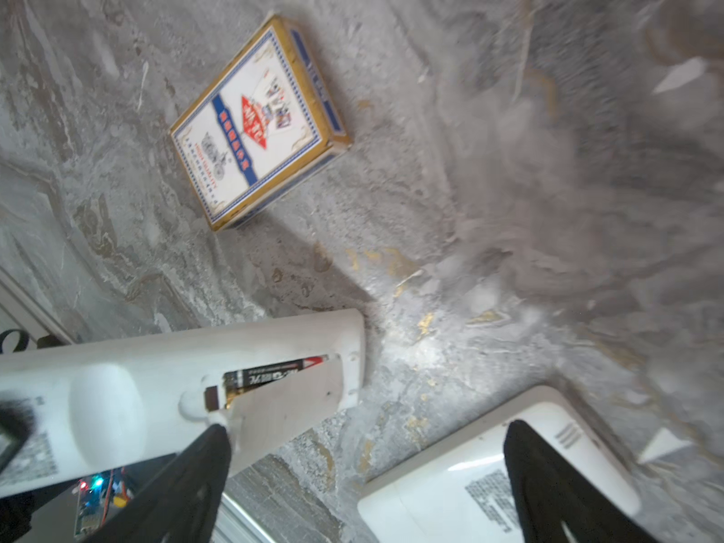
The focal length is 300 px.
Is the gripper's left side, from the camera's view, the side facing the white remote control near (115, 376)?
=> yes
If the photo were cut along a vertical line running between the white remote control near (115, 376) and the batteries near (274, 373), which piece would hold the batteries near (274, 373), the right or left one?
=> right
